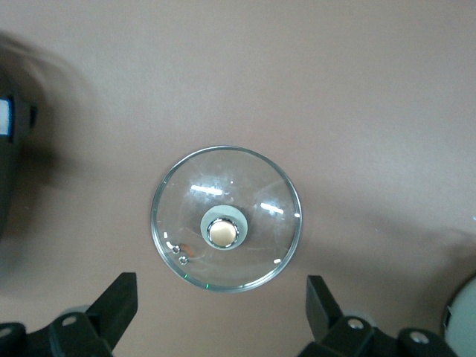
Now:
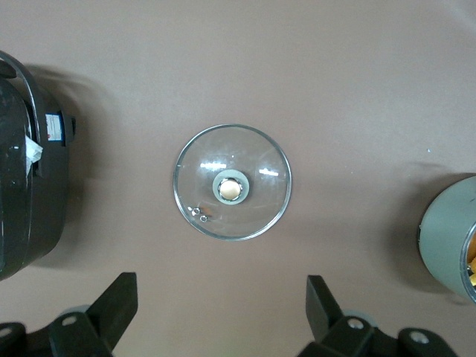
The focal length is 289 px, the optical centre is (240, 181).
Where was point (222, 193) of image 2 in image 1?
[211, 236]
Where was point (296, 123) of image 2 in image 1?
[318, 158]
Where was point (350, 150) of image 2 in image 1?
[379, 202]
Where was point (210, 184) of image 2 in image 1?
[199, 221]
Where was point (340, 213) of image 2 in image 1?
[353, 277]
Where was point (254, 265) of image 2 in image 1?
[238, 324]
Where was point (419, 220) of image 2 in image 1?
[448, 300]
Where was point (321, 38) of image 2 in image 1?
[367, 58]
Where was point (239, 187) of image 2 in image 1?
[235, 230]
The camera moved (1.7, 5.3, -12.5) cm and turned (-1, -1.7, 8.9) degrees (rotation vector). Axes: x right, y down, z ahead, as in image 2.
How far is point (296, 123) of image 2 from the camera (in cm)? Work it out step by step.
In image 1: (318, 158)
Lens distortion: small
Corrected for the turn = (318, 158) rotated by (1, 1.7, -8.9) degrees = (322, 140)
Shift in x = 322 - 296 = 26 px
Pixels from centre = 322 - 240 = 82 px
Depth = (focal length × move right - pixels from centre × move ahead) / shift = (289 × 1.7 - 82 × (-12.5)) / 26 = (491.3 - (-1025)) / 26 = 1516.3 / 26 = 58.3 cm
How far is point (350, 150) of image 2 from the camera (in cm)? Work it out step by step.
In image 1: (379, 202)
Lens distortion: small
Corrected for the turn = (379, 202) rotated by (1, 1.7, -8.9) degrees = (391, 174)
Shift in x = 391 - 350 = 41 px
Pixels from centre = 391 - 240 = 151 px
Depth = (focal length × move right - pixels from centre × move ahead) / shift = (289 × 1.7 - 151 × (-12.5)) / 41 = (491.3 - (-1887.5)) / 41 = 2378.8 / 41 = 58.0 cm
